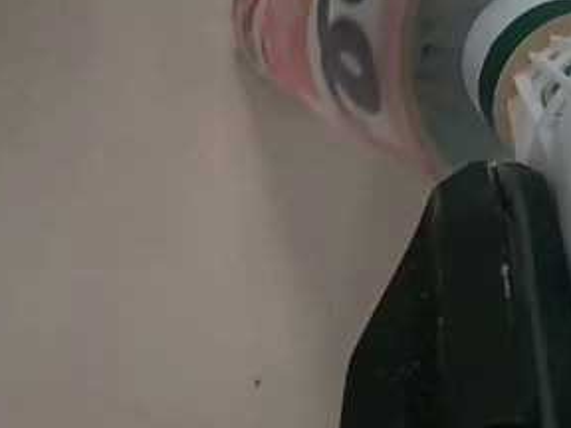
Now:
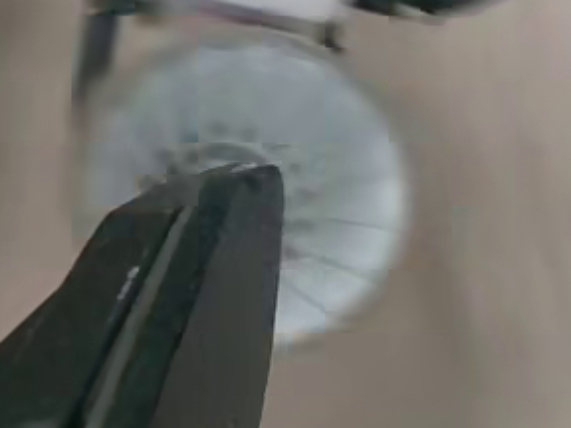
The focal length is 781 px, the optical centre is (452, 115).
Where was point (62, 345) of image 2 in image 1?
on the gripper
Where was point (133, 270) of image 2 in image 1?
on the gripper
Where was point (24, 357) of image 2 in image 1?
on the gripper
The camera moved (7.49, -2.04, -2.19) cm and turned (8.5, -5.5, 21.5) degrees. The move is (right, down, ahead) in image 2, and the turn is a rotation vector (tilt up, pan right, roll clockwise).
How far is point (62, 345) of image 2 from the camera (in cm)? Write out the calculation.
In image 1: it moves with the camera, so can't triangulate
Depth ~ 6.0 cm
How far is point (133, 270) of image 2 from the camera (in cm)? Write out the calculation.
In image 1: it moves with the camera, so can't triangulate
Depth ~ 6.7 cm
